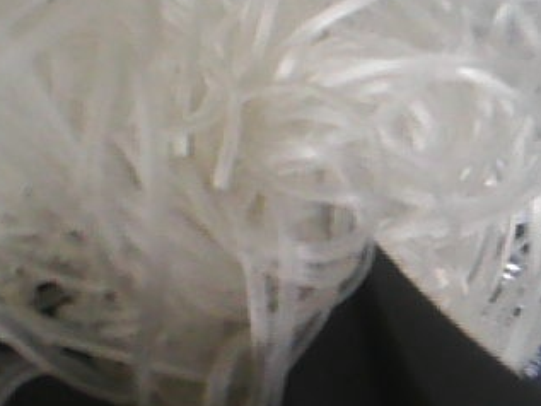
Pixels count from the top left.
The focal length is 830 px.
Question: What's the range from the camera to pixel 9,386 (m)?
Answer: About 0.080m

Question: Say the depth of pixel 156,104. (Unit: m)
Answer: About 0.098m

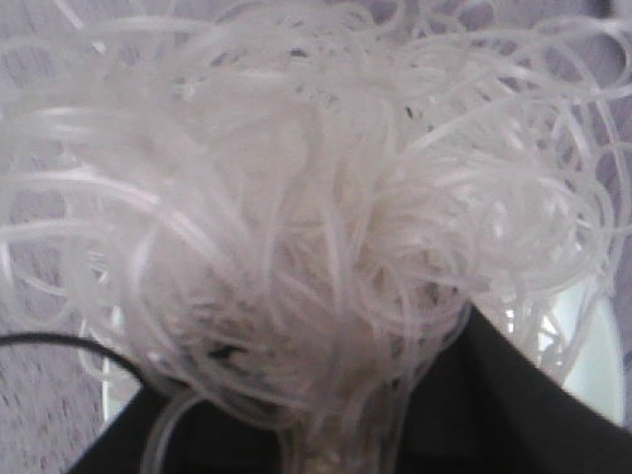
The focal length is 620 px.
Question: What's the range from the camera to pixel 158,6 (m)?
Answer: About 0.250m

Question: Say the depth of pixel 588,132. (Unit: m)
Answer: About 0.221m

